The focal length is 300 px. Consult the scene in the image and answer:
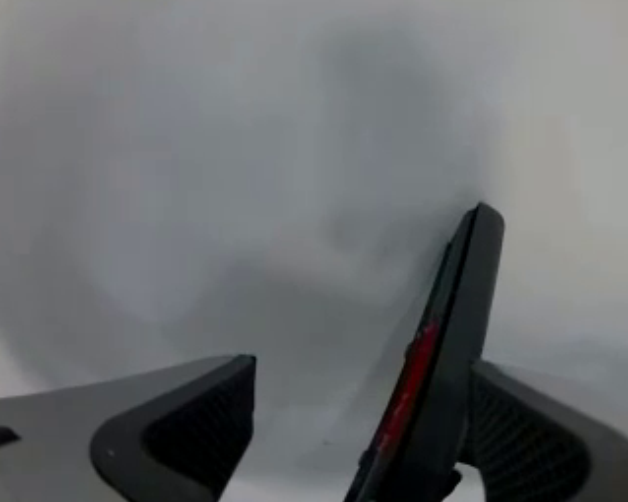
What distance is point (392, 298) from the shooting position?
9.34 inches

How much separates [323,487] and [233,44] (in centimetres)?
51.8

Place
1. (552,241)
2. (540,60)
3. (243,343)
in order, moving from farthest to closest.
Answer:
1. (243,343)
2. (552,241)
3. (540,60)

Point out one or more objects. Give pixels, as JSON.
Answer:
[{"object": "floor nozzle", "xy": [410, 445]}]

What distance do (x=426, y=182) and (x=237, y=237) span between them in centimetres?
14.5

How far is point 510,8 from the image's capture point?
0.134m

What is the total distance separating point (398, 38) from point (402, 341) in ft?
0.797

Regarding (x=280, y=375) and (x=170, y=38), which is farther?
(x=280, y=375)

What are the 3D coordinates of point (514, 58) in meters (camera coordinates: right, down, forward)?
(0.133, -0.131, 0.148)

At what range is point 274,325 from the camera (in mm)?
258

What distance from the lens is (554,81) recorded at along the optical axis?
149 millimetres

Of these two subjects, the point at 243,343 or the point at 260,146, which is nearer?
the point at 260,146

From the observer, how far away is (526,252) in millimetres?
206

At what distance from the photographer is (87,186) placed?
22.1 centimetres

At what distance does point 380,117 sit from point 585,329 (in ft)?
0.978

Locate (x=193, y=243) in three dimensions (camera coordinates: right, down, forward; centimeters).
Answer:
(-9.5, -0.5, 23.2)

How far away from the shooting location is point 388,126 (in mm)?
182

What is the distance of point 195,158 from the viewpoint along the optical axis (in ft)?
0.671
